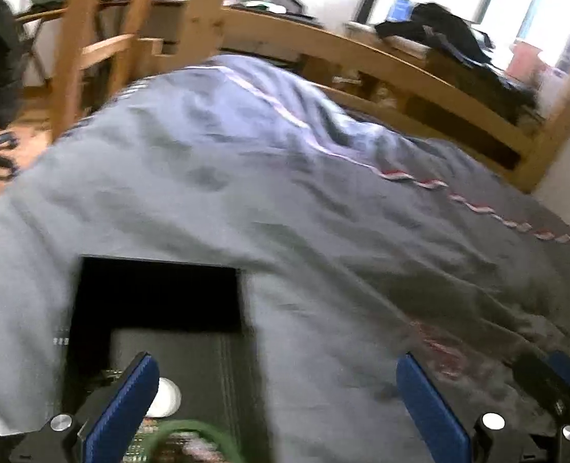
### Tell me the distance from the camera to the spot at pixel [102, 203].
The camera is 9.7 inches from the spot at pixel [102, 203].

### Which of these two is further from the camera: the gray bedcover located at [334, 239], the spot at pixel [239, 317]?
The gray bedcover located at [334, 239] is the farther one.

### Which of these two is further from the camera: the spot at pixel [454, 72], the spot at pixel [193, 439]?
The spot at pixel [454, 72] is farther.

